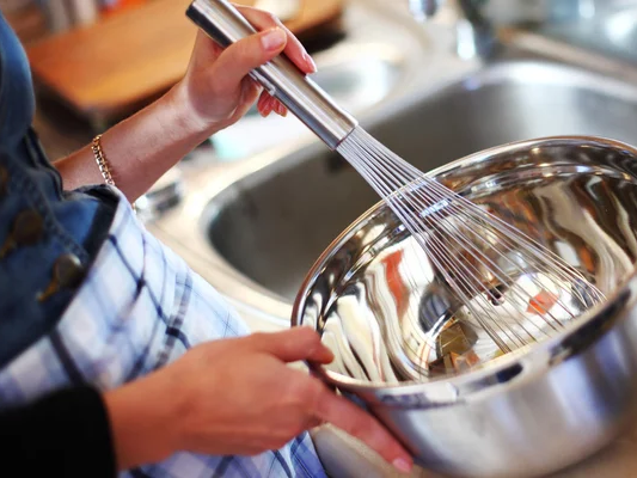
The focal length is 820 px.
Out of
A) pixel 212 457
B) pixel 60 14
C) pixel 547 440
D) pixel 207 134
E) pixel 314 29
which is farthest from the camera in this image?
pixel 60 14

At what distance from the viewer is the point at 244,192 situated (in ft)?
2.80

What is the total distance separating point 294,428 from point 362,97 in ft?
2.38

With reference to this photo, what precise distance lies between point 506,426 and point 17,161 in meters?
0.26

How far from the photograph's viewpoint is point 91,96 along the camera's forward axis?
102 cm

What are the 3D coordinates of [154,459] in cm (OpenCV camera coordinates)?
(-7, 10, 37)

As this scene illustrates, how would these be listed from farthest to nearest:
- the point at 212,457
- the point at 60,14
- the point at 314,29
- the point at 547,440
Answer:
the point at 60,14, the point at 314,29, the point at 212,457, the point at 547,440

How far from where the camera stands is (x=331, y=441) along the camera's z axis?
0.51 m

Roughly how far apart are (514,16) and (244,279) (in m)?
0.47

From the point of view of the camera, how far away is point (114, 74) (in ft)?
3.47

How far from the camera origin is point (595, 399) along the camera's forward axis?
359 mm

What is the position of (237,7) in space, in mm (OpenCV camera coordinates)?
(-52, -147, 525)

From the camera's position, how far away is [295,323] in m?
0.45

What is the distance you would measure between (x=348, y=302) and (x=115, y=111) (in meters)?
0.60

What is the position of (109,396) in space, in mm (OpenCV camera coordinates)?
(-93, 70, 368)

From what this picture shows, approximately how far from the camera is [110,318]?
0.42 meters

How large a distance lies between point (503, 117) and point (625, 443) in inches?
21.6

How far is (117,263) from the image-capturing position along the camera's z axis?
435 mm

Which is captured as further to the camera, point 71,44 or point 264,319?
point 71,44

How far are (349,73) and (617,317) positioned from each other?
0.75 meters

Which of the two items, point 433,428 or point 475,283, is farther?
point 475,283

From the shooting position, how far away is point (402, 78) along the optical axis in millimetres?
938

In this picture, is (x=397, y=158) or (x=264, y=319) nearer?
(x=397, y=158)
